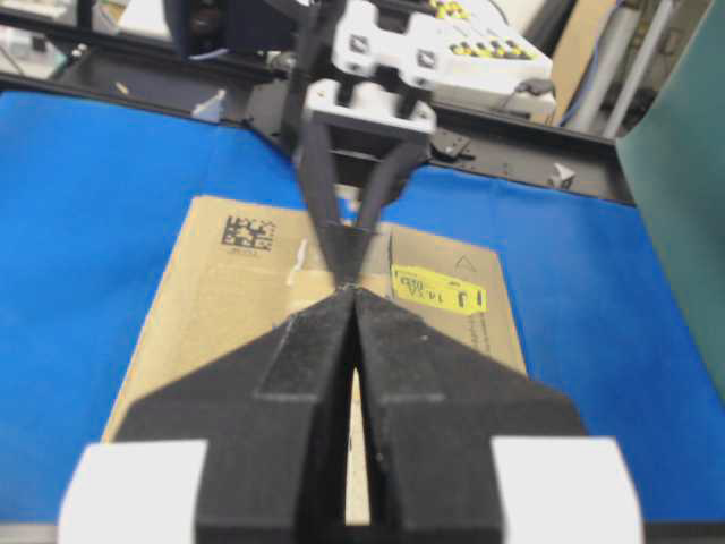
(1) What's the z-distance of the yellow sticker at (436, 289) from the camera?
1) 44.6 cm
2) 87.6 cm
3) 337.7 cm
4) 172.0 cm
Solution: 1)
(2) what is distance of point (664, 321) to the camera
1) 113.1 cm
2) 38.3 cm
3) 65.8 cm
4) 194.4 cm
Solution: 3)
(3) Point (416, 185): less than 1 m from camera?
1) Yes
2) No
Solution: 1)
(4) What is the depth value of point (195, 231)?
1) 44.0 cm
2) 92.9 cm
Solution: 1)
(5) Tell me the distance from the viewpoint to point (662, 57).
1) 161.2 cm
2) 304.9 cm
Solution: 2)
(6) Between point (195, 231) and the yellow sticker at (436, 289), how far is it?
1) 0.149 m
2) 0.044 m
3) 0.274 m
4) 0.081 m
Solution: 1)
